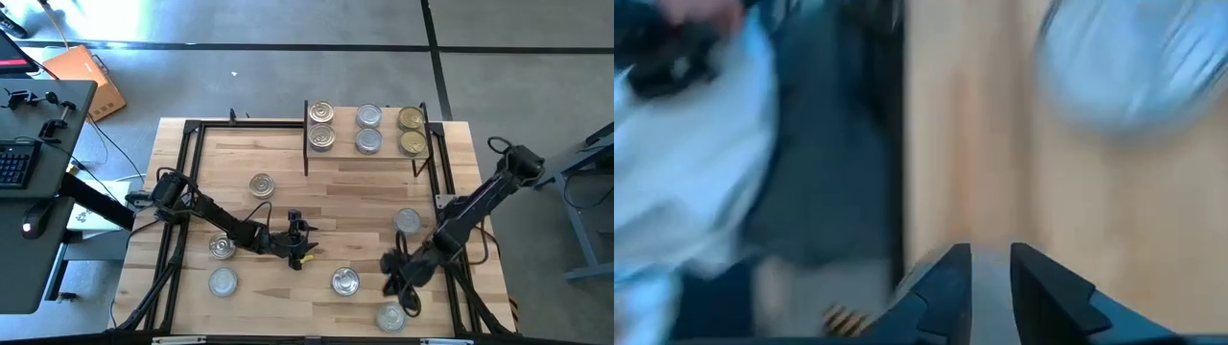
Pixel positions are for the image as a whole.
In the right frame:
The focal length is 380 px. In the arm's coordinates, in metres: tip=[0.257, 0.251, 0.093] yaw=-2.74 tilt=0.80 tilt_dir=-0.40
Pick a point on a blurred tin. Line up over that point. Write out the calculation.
Blurred tin: pixel (1149, 54)
Spot straight below the gripper: (1098, 261)
Error right in the picture ≈ 0.036 m
Error up in the picture ≈ 0.085 m
Picture right, in the arm's axes = (cos(yaw), sin(yaw)) = (cos(-2.74), sin(-2.74)) = (-0.920, -0.391)
Picture up, in the arm's axes = (-sin(yaw), cos(yaw)) = (0.391, -0.920)
Move = error right * picture right + error up * picture up = 0.036 * (-0.920, -0.391) + 0.085 * (0.391, -0.920) = (0.000, -0.092) m
New position = tip + move = (0.257, 0.251) + (0.000, -0.092) = (0.257, 0.159) m
Distance to move = sqrt(0.000^2 + (-0.092)^2) = 0.092 m
Already lined up (within 0.02 m)? 0.092 >= 0.02, so no
